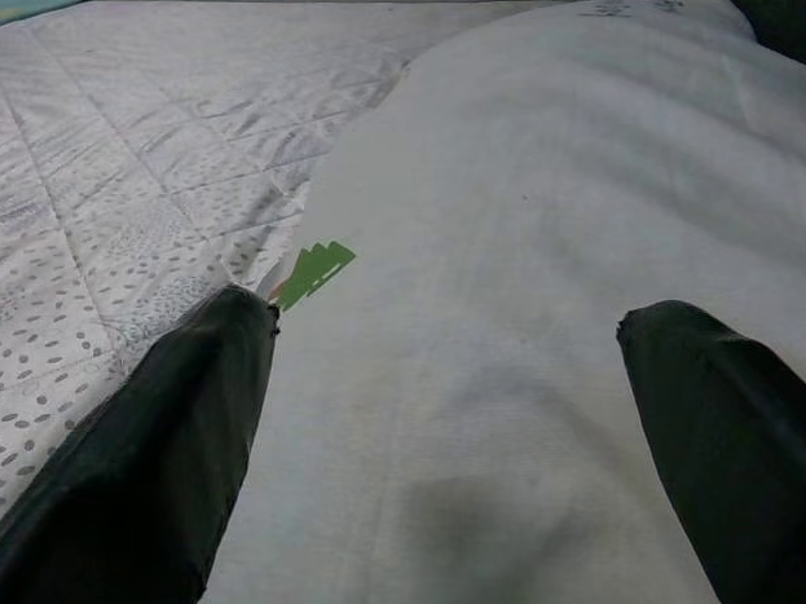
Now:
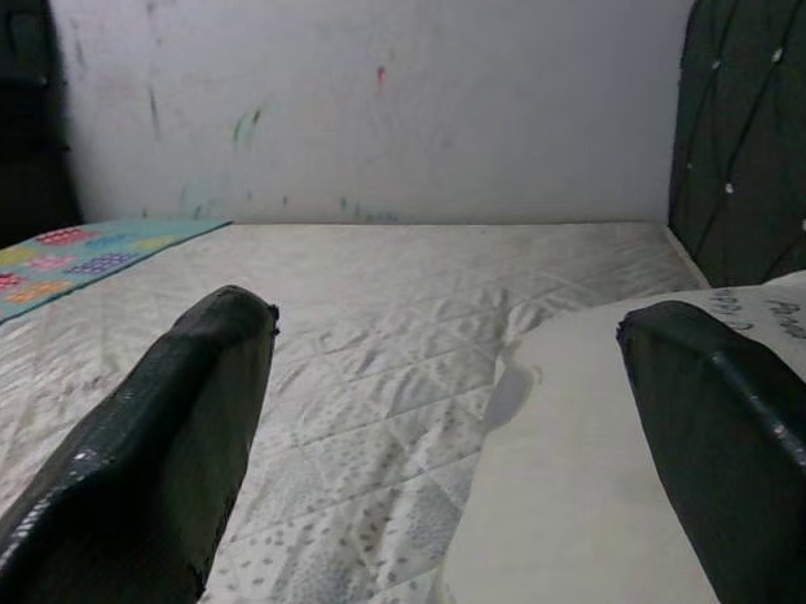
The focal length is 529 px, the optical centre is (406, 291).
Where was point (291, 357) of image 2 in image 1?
[164, 122]
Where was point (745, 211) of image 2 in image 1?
out of view
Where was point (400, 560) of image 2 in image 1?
[269, 281]
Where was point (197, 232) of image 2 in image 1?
[48, 5]
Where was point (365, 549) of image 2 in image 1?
[234, 272]
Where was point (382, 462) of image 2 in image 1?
[257, 205]
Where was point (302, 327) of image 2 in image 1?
[177, 96]
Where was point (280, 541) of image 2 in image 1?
[143, 270]
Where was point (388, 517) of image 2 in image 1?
[260, 248]
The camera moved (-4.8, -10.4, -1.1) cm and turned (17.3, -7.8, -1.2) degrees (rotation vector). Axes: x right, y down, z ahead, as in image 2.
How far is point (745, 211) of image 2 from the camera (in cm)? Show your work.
Match in image 1: out of view, so can't triangulate
Depth by eye ≈ 75.8 cm
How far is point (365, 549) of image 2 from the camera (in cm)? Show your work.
Match in image 1: (234, 272)
Lens distortion: small
Without the rotation = (234, 272) rotated by (-17.3, 7.8, 1.2) degrees = (306, 430)
Shift in y = 430 − 549 = -119 px
Pixels from centre = 430 − 291 = 139 px
Depth = (focal length × move down − pixels from centre × move ahead) ÷ shift = (529 × (-10.4) − 139 × (-1.1)) ÷ (-119) = (-5501.6 − (-152.9)) ÷ (-119) = -5348.7 ÷ (-119) = 44.9 cm
